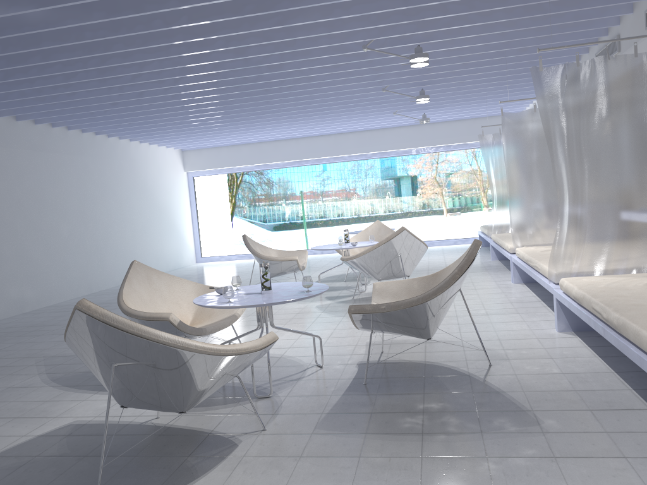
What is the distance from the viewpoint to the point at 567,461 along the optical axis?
210 centimetres

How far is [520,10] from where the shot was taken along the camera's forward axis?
15.4 feet

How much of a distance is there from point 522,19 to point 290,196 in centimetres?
893

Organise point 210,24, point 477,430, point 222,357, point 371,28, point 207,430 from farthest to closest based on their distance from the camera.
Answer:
1. point 371,28
2. point 210,24
3. point 207,430
4. point 477,430
5. point 222,357

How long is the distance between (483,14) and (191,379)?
3.99 meters

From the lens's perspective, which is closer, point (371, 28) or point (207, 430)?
point (207, 430)

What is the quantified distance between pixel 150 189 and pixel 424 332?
27.8ft

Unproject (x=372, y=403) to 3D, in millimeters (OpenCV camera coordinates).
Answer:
(252, 826, 2879)

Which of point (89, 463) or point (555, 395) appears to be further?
point (555, 395)

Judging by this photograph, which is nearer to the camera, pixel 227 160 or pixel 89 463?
pixel 89 463

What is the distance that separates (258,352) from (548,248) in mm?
4127

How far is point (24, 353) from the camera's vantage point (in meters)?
4.74

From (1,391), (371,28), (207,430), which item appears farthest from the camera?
(371,28)

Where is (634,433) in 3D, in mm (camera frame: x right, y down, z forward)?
(1264, 778, 2281)

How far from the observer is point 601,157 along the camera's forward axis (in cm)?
385

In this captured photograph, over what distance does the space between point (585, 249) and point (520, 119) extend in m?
2.48

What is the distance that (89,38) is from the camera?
170 inches

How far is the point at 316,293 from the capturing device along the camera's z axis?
3191mm

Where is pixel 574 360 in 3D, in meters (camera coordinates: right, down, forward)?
(1.47, 0.69, 3.28)

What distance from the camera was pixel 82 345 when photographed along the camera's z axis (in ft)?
7.49

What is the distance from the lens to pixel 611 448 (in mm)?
2169

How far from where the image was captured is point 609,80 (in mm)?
3763

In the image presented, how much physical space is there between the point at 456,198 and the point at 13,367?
404 inches
